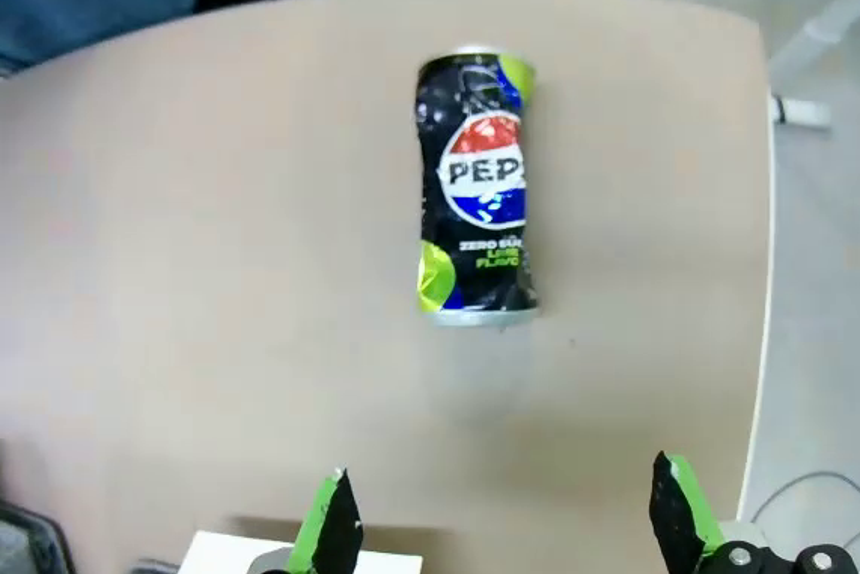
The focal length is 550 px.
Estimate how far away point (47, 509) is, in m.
0.30
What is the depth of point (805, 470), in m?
1.12
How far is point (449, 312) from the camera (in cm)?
21.1
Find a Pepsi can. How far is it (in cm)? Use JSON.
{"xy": [479, 189], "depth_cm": 20.7}
